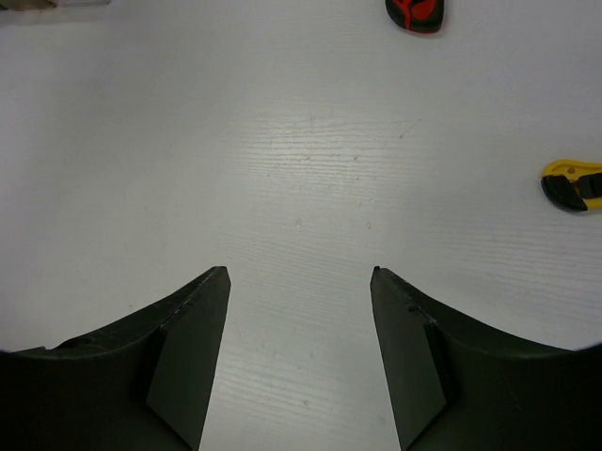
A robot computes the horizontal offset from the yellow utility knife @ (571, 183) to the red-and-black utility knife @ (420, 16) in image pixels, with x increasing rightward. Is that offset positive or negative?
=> negative
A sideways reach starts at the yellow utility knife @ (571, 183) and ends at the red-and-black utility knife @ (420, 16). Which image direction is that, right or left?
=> left
